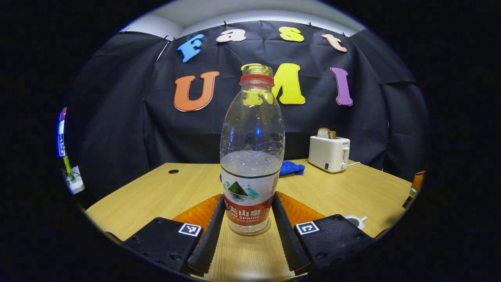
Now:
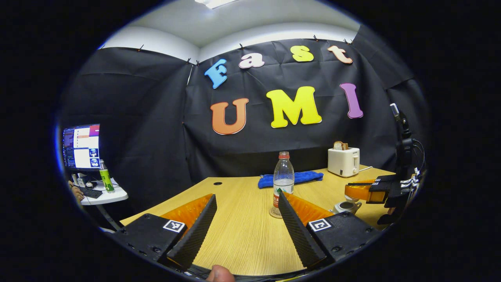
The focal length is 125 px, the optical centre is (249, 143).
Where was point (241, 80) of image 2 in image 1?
[215, 54]
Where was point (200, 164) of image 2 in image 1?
[159, 147]
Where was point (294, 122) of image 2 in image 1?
[271, 100]
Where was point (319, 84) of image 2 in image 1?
[307, 64]
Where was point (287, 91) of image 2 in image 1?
[266, 66]
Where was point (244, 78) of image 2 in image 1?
[219, 51]
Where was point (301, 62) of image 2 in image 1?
[289, 41]
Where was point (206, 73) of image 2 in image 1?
[180, 47]
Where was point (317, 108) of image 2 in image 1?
[301, 87]
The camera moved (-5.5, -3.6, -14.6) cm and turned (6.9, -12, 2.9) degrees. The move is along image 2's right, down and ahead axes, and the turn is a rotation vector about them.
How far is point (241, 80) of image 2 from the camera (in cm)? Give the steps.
In image 1: (215, 54)
Lens distortion: too large to triangulate
Depth by eye: about 85.3 cm
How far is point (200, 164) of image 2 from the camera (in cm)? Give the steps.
In image 1: (159, 147)
Lens distortion: too large to triangulate
Depth by eye: about 89.6 cm
